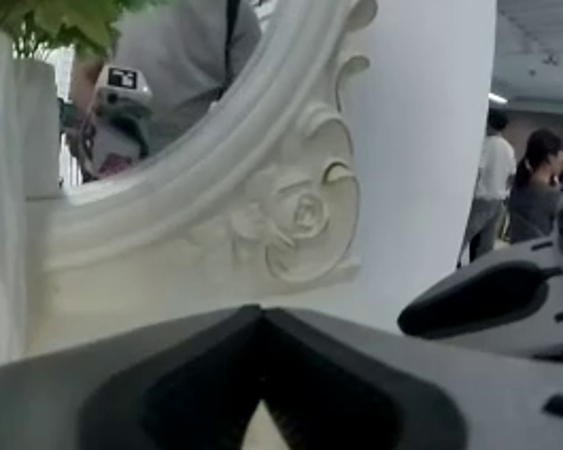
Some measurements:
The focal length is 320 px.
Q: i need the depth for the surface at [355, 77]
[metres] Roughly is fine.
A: 0.32
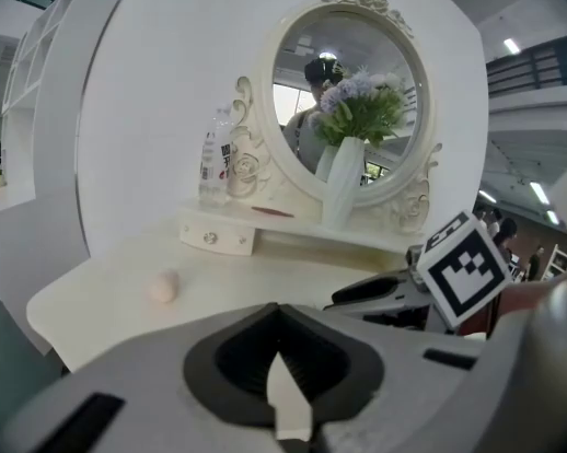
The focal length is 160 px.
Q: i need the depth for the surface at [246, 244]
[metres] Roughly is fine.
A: 0.34
